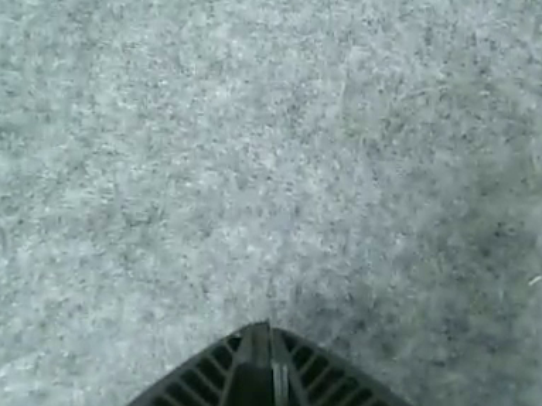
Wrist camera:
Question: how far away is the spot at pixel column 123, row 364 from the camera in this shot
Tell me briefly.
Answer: Around 0.156 metres.

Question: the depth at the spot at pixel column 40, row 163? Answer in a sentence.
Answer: It's 0.175 metres away.

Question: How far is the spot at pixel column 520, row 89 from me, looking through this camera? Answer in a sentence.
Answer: I'd estimate 0.182 metres.

